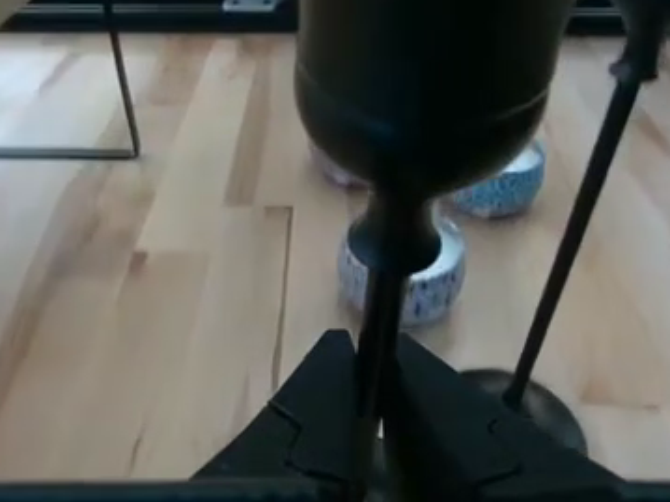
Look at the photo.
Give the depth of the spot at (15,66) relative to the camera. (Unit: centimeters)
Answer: 51.9 centimetres.
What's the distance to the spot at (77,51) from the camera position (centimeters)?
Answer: 54.5 centimetres.
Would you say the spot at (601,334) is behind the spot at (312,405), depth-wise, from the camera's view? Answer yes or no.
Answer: Yes.
